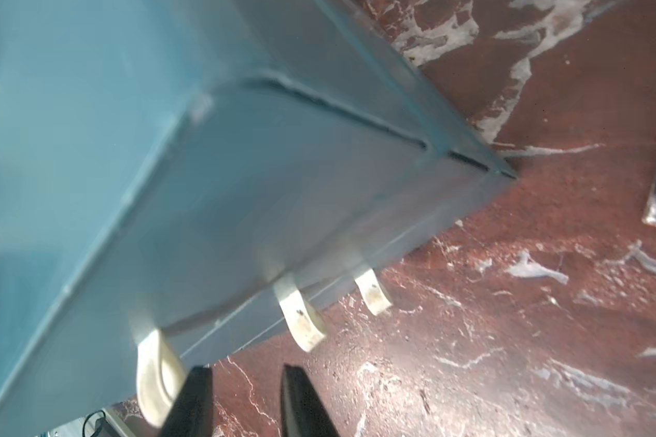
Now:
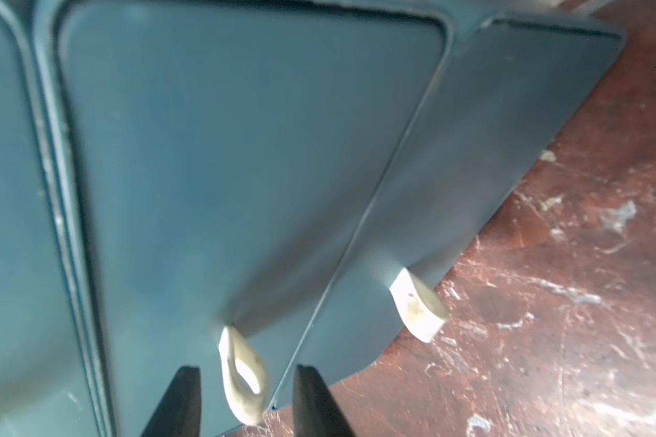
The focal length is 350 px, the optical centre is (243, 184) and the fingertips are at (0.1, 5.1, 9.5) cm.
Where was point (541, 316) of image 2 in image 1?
[427, 309]
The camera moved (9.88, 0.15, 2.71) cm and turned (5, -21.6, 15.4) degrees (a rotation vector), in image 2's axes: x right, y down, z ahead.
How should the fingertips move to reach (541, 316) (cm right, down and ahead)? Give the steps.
In image 1: (427, 309)
Lens distortion: small
Without the rotation = (427, 309) rotated by (-5, 21.6, -15.4) degrees = (713, 301)
Disparity in x = 713 - 541 = 172 px
Pixels from centre = 713 - 243 = 470 px
Depth = (focal length × move right - pixels from centre × move ahead) / disparity = (350 × 9.88 - 470 × 2.71) / 172 = (3458 - 1273.7) / 172 = 2184.3 / 172 = 12.7 cm
Right of the camera ≈ 10.8 cm
Down from the camera ≈ 4.5 cm
From the fingertips = (right, down, depth) - fingertips = (10.8, 4.5, 12.7) - (0.1, 5.1, 9.5) = (10.7, -0.6, 3.2) cm
Between the fingers? no
